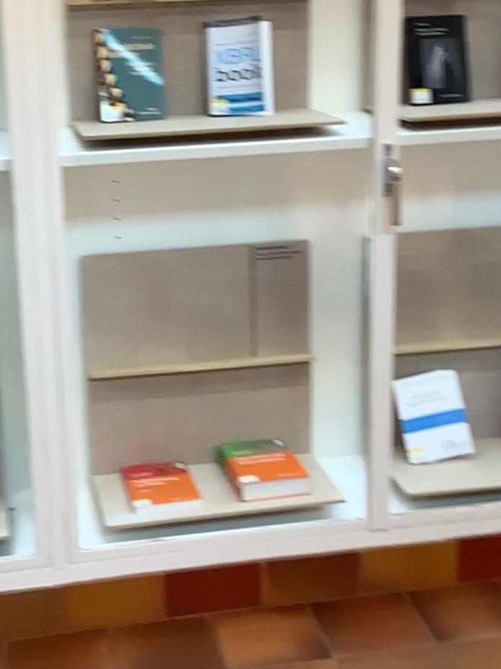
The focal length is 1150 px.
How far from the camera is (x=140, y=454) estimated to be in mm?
3096

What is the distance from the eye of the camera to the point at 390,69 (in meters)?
2.62

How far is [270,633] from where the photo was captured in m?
2.79

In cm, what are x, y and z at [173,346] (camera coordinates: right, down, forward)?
(-20, 3, 304)

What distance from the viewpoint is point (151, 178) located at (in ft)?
9.54

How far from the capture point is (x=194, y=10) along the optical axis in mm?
2746

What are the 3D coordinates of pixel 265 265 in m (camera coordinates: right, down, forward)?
(0.04, -0.18, 3.03)

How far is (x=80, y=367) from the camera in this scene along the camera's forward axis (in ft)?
9.76

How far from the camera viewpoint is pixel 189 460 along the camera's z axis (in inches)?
122

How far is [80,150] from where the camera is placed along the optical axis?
101 inches

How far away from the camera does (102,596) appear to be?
9.26ft

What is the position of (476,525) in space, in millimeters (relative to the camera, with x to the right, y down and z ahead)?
(569, 478, 3019)
